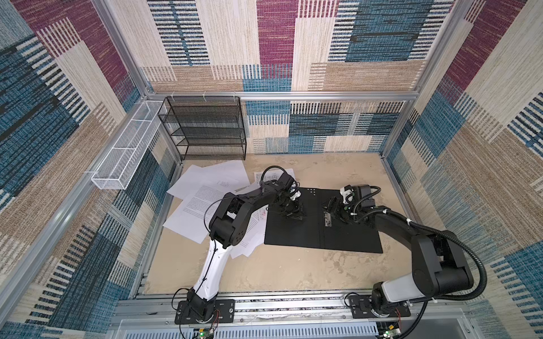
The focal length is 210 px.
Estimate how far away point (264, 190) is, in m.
0.702
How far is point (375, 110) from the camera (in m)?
1.068
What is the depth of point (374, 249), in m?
0.885
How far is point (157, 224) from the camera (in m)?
1.026
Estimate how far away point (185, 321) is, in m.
0.728
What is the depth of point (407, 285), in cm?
54.9
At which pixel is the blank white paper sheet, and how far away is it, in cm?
(194, 175), 115.9 cm
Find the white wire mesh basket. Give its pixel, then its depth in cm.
(114, 171), 71.3 cm
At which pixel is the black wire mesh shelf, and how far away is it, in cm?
(201, 128), 112.7 cm
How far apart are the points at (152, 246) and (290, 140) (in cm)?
85.6
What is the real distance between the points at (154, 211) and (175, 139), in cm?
40.1
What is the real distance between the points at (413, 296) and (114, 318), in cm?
95.1
